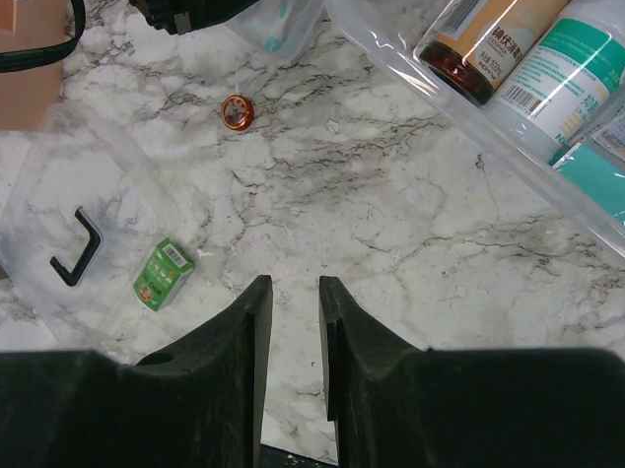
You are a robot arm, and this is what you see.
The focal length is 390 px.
Measured point to point, the small green carton located at (x=162, y=275) and the white bottle located at (x=563, y=71) are 12.2 inches apart.
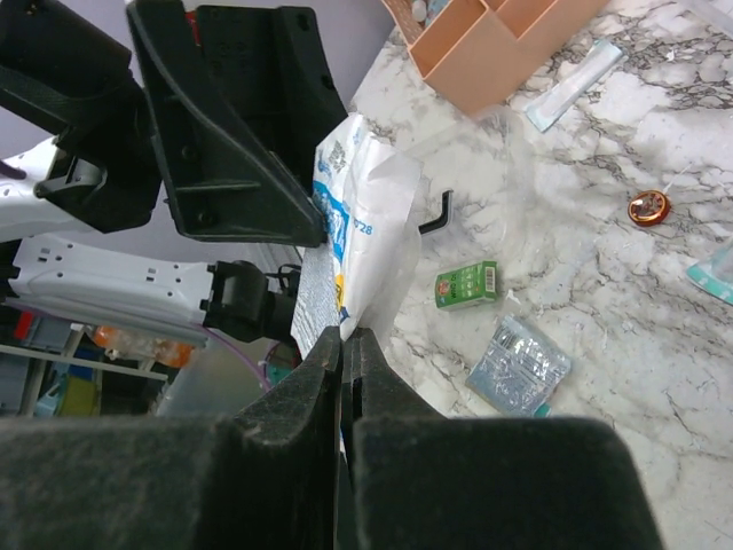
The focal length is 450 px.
Measured point to point, the copper disc located at (x=648, y=206) and the spot at (x=278, y=287) are 20.7 inches apart.
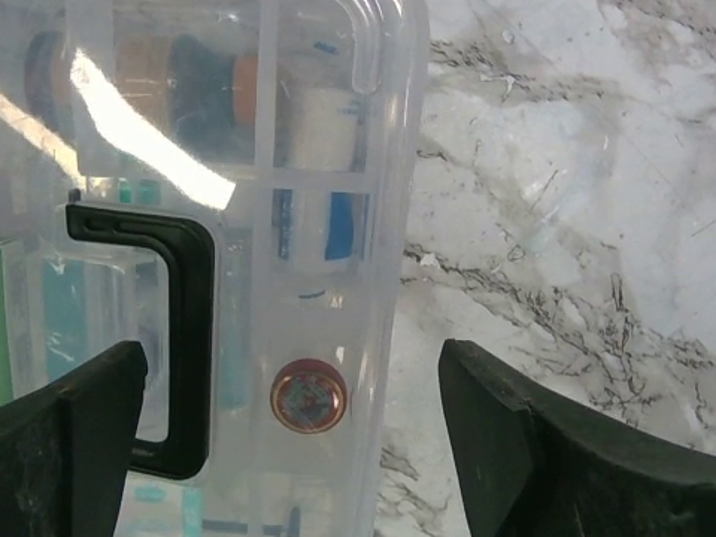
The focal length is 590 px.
Measured point to point, the spot at (x=669, y=369) and the spot at (x=73, y=402) are 12.2 inches apart.
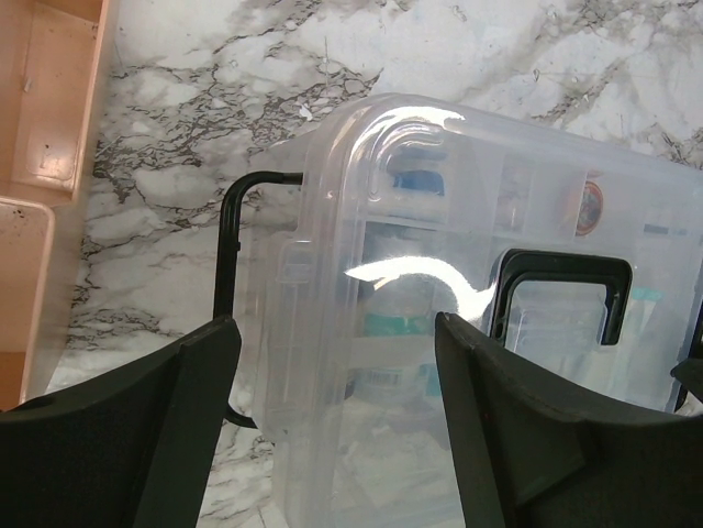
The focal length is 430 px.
Measured point to point, the spot at (x=300, y=483) and the kit located at (x=461, y=220) are 4.0 inches apart.
